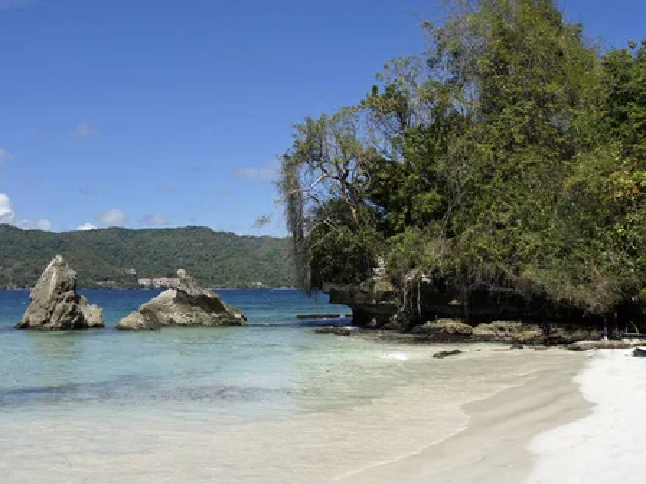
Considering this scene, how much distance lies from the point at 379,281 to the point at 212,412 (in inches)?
674

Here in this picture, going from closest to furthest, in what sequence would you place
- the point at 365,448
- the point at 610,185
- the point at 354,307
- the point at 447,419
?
the point at 365,448
the point at 447,419
the point at 610,185
the point at 354,307

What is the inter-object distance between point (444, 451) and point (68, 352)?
686 inches

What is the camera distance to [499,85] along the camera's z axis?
2878 centimetres

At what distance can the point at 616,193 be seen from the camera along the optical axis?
21.5 meters

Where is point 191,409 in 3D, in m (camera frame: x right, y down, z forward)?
(-2.36, 3.00, 12.51)

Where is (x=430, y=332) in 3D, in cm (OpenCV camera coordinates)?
(409, 345, 2726)

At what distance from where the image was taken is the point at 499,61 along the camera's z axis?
29.8 metres

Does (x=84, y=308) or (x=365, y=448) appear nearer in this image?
(x=365, y=448)

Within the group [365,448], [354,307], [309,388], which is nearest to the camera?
[365,448]

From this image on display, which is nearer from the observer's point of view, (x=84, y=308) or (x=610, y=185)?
(x=610, y=185)

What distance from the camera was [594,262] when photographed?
22.0 meters

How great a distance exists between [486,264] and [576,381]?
10966 mm

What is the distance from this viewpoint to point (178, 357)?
70.5 ft

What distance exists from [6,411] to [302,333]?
18876 millimetres

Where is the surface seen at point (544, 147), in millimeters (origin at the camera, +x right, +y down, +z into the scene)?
(8313, -3554, 27075)

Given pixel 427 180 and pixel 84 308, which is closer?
pixel 427 180

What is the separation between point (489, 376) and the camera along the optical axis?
1597 centimetres

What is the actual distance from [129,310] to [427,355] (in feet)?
145

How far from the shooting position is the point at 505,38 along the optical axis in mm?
29710

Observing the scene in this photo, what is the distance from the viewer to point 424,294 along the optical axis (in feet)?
91.9

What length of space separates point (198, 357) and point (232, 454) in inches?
494

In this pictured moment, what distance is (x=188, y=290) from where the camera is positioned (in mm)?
35313
